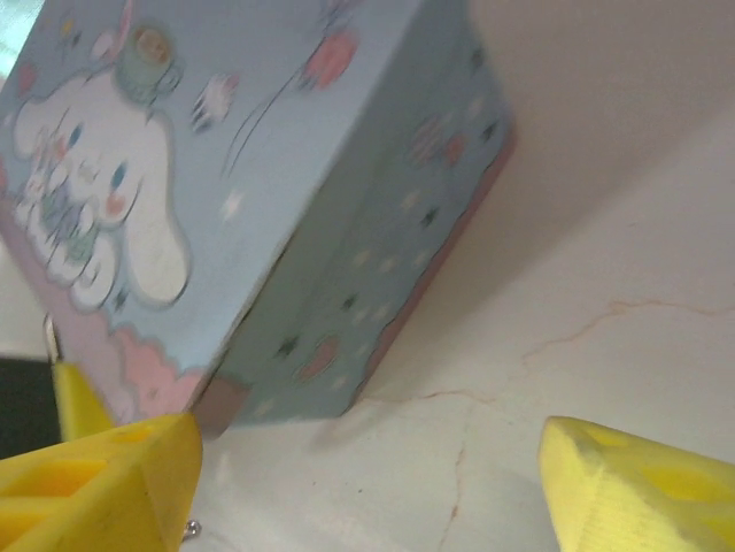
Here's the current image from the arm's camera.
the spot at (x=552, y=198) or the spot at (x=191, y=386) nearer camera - the spot at (x=191, y=386)
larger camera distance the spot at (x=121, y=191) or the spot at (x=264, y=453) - the spot at (x=264, y=453)
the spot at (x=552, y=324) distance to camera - 13.0 cm
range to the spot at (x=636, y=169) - 12.8 cm
